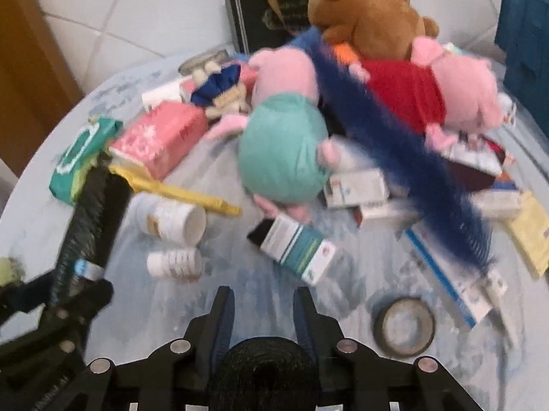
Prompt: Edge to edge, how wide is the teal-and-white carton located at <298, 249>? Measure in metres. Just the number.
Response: 0.041

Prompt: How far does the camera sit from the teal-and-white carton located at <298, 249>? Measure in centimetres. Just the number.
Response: 21.9

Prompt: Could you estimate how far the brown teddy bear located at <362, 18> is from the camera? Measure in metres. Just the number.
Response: 0.262

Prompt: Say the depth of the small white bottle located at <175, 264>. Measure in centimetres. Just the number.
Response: 24.2

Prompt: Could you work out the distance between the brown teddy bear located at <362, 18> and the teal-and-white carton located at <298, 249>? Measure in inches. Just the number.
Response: 12.2

